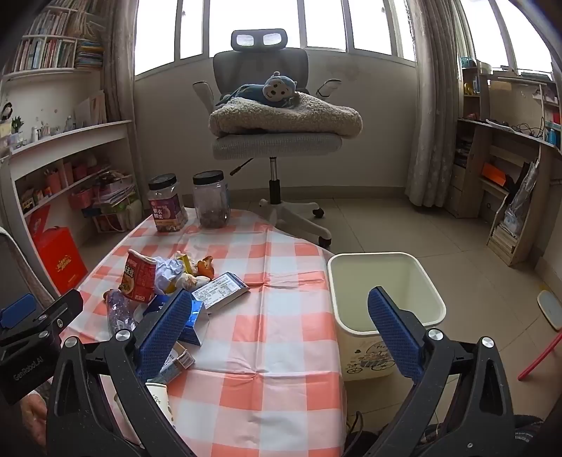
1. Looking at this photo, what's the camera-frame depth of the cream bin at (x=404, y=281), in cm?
47.4 centimetres
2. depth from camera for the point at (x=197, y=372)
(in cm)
24.8 centimetres
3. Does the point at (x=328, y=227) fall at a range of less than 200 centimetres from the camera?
yes
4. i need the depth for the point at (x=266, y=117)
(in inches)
25.4 inches
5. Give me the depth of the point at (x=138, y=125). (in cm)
122.2 centimetres
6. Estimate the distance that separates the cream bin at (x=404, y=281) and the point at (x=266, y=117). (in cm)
63.6 centimetres
